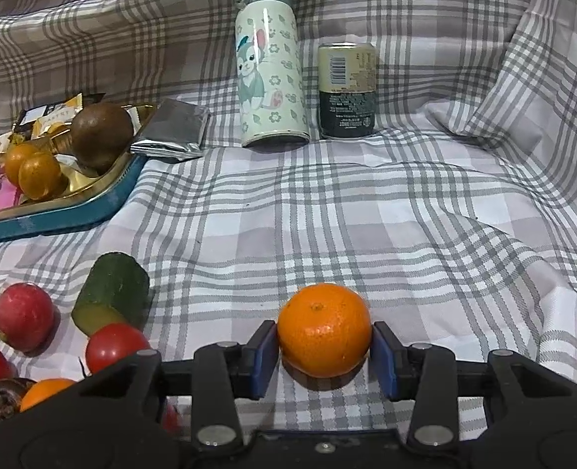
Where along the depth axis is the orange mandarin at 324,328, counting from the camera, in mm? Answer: Around 130 millimeters.
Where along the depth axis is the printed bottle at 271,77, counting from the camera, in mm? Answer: Around 320 millimeters.
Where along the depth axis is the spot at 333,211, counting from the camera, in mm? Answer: Around 259 millimeters.
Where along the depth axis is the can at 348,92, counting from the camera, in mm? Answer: Around 329 millimeters.
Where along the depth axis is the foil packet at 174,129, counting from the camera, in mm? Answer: Around 341 millimeters.
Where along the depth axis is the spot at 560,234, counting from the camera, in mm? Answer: Around 213 millimeters.
